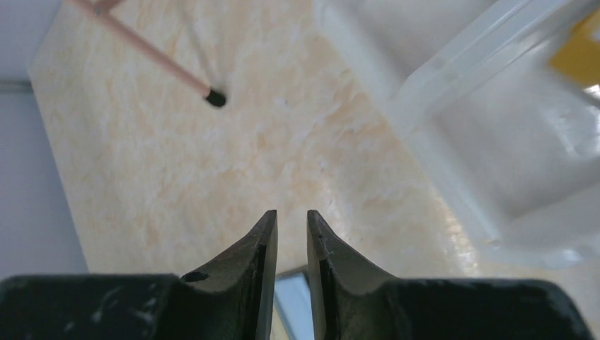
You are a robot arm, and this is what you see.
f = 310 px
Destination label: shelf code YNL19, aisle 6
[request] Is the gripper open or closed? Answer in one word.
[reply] Open
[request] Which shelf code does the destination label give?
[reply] The destination label gives shelf code YNL19.
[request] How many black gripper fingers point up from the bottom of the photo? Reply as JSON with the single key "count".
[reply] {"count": 2}
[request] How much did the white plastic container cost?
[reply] The photo can't tell me what the white container cost.
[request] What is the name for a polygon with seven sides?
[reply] A heptagon
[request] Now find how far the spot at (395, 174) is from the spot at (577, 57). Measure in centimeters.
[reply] 14.4 cm
